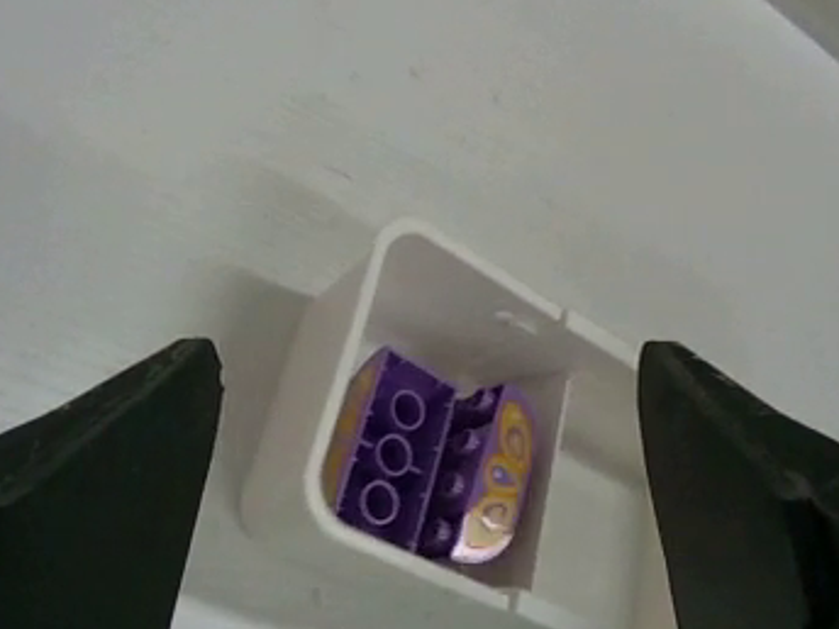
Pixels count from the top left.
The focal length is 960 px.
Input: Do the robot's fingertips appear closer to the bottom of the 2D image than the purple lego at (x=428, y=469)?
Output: no
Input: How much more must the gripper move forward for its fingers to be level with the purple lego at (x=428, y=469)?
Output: 5.5 cm
